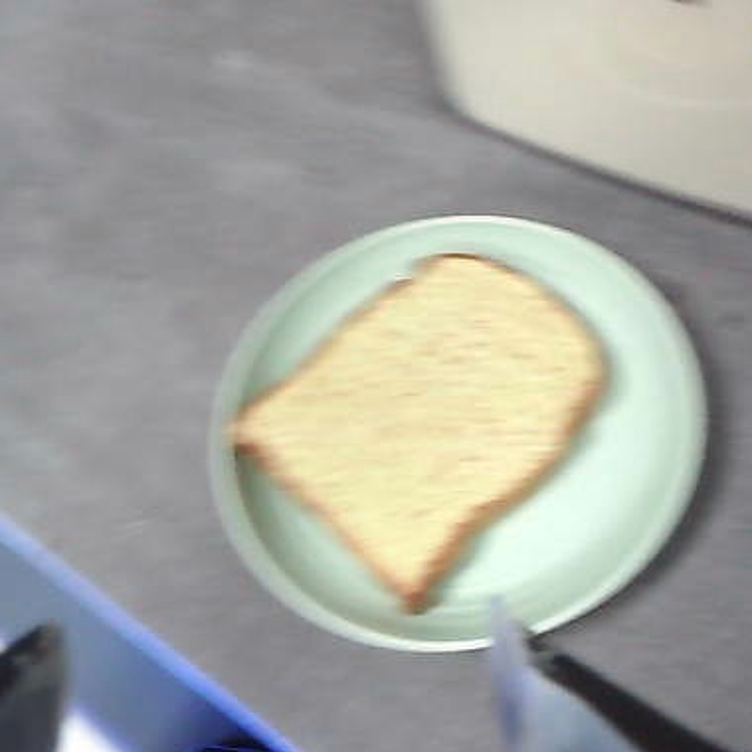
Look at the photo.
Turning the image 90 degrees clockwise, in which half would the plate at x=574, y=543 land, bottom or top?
bottom
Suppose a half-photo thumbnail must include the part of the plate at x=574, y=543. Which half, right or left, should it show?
right
